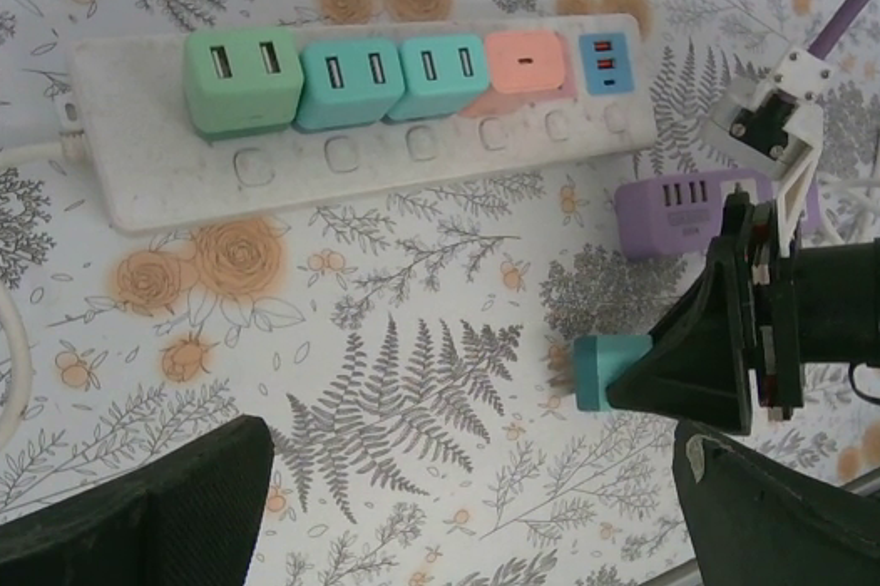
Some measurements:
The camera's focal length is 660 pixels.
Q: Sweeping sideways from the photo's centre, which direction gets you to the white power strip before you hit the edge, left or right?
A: Left
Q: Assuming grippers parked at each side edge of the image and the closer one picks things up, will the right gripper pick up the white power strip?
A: No
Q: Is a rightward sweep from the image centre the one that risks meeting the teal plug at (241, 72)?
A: No
